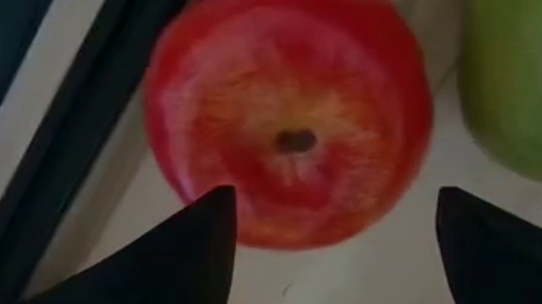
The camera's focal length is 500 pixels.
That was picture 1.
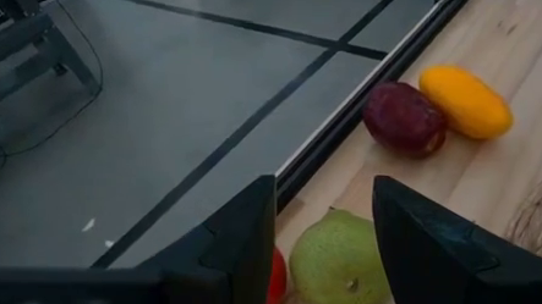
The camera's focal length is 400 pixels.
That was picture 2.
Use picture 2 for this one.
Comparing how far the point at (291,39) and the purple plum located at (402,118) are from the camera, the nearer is the purple plum located at (402,118).
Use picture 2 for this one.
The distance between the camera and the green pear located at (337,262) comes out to twenty-eight centimetres.
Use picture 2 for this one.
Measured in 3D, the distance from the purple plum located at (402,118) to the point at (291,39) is two hundred three centimetres.
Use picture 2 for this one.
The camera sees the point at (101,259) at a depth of one hundred fifty-four centimetres.
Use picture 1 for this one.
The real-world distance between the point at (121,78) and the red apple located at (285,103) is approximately nine centimetres.
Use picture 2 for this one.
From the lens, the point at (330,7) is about two hundred forty-two centimetres away.
